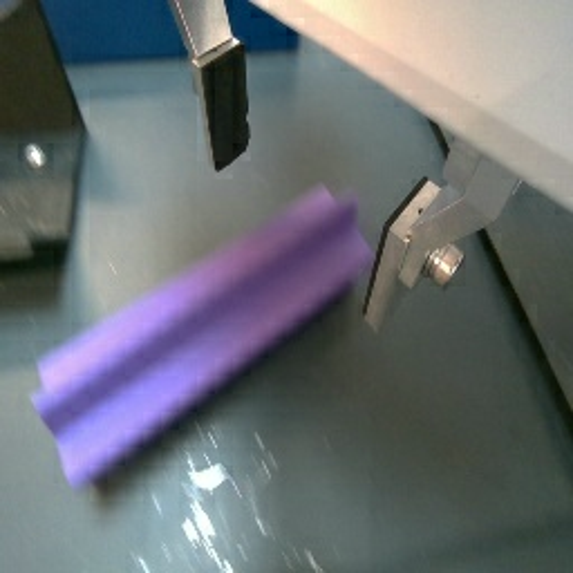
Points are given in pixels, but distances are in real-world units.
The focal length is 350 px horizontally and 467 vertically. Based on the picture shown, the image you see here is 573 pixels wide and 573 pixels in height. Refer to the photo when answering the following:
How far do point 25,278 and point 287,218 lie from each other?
14.6cm

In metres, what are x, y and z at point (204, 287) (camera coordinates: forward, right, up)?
(0.160, -0.034, 0.000)

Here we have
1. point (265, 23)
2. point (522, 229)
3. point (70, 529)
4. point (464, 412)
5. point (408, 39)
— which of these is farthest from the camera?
point (265, 23)

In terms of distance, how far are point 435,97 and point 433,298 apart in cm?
15.2

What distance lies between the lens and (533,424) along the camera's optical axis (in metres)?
0.173

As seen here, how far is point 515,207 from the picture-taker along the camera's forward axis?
204 millimetres

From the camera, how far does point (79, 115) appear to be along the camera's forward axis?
0.230 meters

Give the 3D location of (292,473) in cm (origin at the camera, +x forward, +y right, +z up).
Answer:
(15.8, 0.5, -6.4)

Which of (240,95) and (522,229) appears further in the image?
(522,229)

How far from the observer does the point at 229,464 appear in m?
0.158

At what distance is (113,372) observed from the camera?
0.134 meters

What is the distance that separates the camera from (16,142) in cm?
22.2

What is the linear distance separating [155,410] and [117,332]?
32mm

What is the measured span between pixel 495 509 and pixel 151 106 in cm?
27.9

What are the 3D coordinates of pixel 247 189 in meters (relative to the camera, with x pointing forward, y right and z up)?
(0.227, -0.021, 0.047)

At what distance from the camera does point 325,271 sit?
0.555ft

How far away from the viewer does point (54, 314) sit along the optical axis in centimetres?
18.3

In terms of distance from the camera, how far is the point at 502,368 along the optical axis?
0.185 meters

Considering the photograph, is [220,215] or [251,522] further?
[220,215]

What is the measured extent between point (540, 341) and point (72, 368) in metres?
0.226

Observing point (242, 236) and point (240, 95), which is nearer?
point (240, 95)

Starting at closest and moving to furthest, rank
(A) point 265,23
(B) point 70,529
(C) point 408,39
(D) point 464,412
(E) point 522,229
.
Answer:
(C) point 408,39, (B) point 70,529, (D) point 464,412, (E) point 522,229, (A) point 265,23

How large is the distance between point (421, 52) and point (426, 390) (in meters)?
0.143
